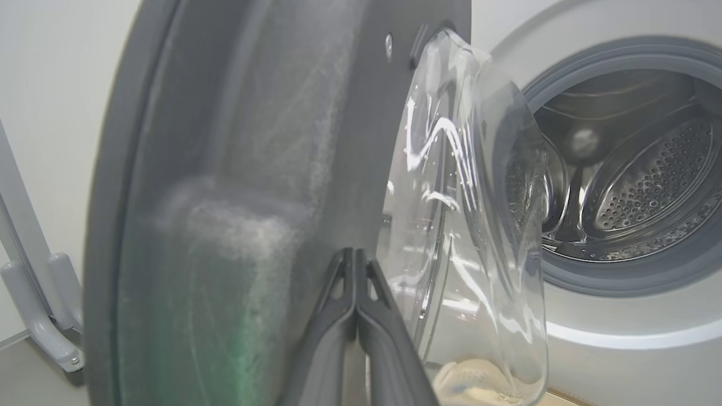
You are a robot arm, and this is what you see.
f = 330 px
How much is the distance from point x=621, y=57 to point x=556, y=87? Answer in cm.
6.9
Does point x=559, y=41 fall at a range of less than 16 cm from the camera?
nope
Give an estimate of the distance between point x=568, y=130 and point x=669, y=54. Answer in cm.
36.8
Depth estimate for point x=621, y=57, please. Answer in cm.
37.4
Depth ordering question: point x=684, y=231 in front of point x=568, y=130 relative to the camera?
yep
distance from camera to point x=669, y=54? Answer in cm.
35.4
